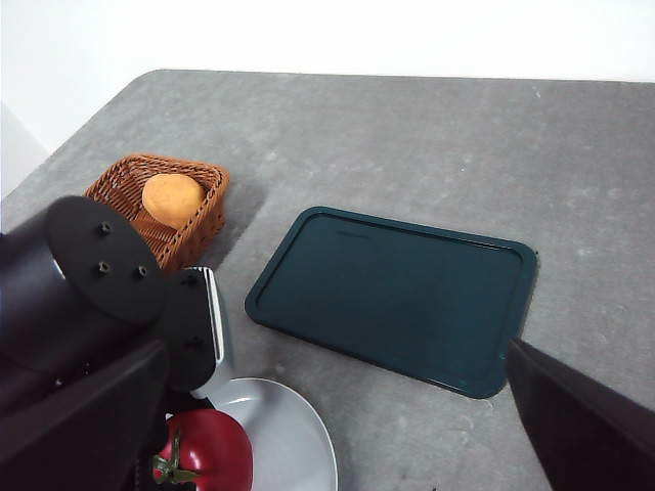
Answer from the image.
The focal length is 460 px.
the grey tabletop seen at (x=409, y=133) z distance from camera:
62 cm.
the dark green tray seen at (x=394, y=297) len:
27 cm.
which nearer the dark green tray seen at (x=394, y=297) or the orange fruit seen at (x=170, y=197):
The dark green tray.
